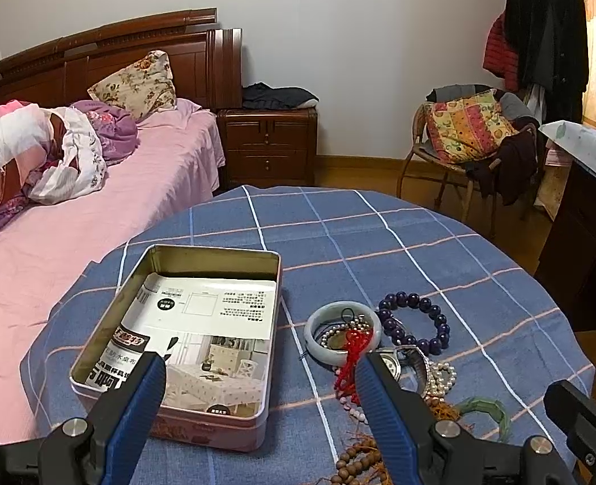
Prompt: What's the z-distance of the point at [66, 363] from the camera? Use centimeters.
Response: 26.0 centimetres

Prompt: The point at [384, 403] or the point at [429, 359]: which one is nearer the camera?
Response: the point at [384, 403]

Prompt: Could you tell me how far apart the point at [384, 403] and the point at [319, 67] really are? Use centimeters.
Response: 223.2 centimetres

